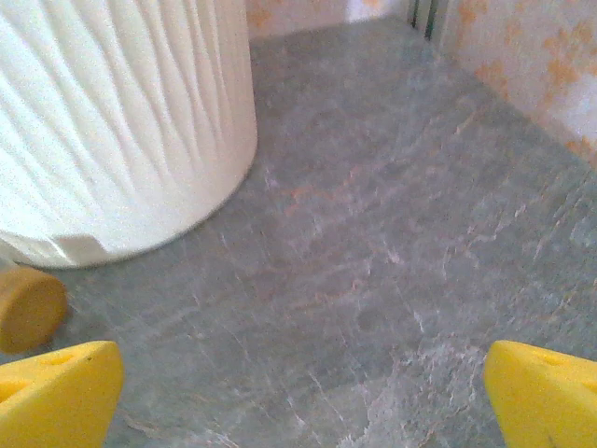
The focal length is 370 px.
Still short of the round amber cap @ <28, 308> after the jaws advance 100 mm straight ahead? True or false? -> false
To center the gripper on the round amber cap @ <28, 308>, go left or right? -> left
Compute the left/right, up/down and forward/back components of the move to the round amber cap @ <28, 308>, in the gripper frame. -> 130 mm left, 40 mm down, 67 mm forward
